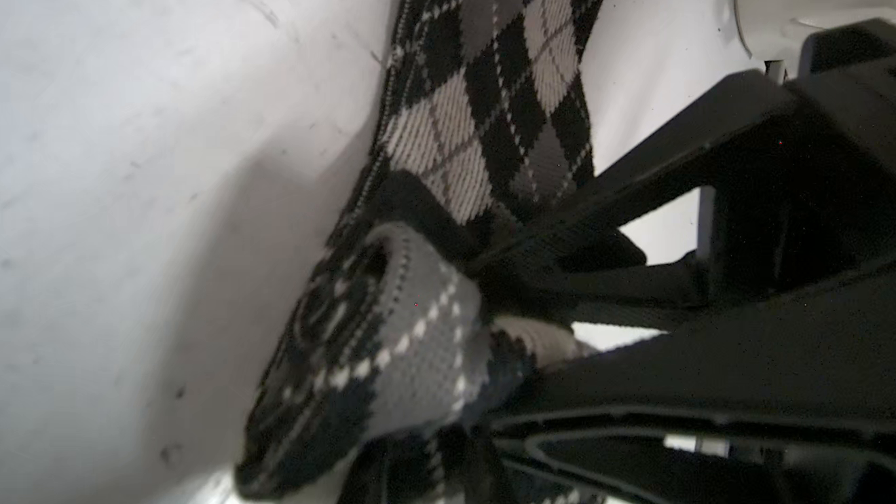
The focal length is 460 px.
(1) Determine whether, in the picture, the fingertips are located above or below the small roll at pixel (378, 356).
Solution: Below
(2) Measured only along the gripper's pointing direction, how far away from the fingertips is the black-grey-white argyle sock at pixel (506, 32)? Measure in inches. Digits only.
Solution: 3.3
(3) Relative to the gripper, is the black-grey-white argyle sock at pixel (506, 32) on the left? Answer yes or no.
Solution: No
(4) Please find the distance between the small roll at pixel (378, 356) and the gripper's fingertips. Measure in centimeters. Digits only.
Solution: 3.6
